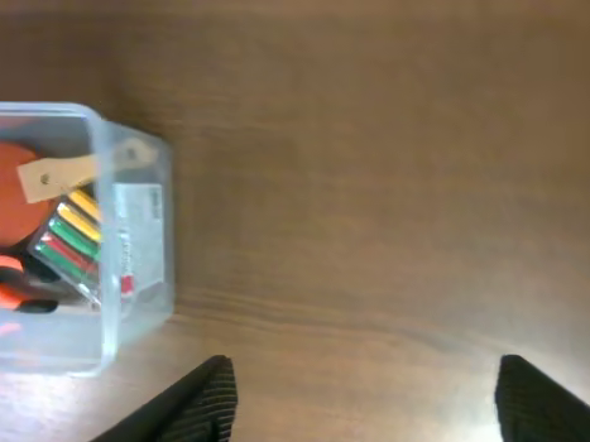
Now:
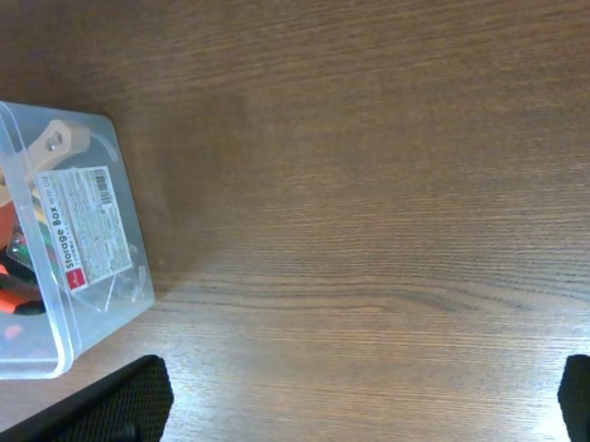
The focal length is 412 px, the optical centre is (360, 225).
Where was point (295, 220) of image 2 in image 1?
[322, 256]
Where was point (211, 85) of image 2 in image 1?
[269, 130]
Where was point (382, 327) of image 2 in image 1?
[384, 360]
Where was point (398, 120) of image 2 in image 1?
[427, 188]
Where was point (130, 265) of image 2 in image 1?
[162, 277]
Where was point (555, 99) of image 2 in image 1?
[551, 192]
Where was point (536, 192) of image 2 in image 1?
[528, 262]
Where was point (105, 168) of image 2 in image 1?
[160, 186]
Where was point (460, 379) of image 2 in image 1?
[446, 413]
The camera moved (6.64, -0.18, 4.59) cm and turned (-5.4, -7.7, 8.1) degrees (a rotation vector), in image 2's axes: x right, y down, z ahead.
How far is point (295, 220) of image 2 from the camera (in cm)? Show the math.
Match in image 1: (322, 256)
Lens distortion: small
With the camera's turn undone = (322, 256) rotated by (5.4, 7.7, -8.1) degrees = (379, 218)
Parallax in x = 379 - 295 = 84 px
Pixels from centre = 379 - 360 = 19 px
Depth = (focal length * move right - pixels from centre * move ahead) / parallax = (412 * 6.64 - 19 * 4.59) / 84 = (2735.68 - 87.21) / 84 = 2648.47 / 84 = 31.5 cm
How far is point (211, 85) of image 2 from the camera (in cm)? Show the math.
Match in image 1: (269, 130)
Lens distortion: small
With the camera's turn undone = (269, 130) rotated by (5.4, 7.7, -8.1) degrees = (309, 101)
Parallax in x = 309 - 211 = 98 px
Pixels from centre = 309 - 360 = -51 px
Depth = (focal length * move right - pixels from centre * move ahead) / parallax = (412 * 6.64 - (-51) * 4.59) / 98 = (2735.68 - (-234.09)) / 98 = 2969.77 / 98 = 30.3 cm
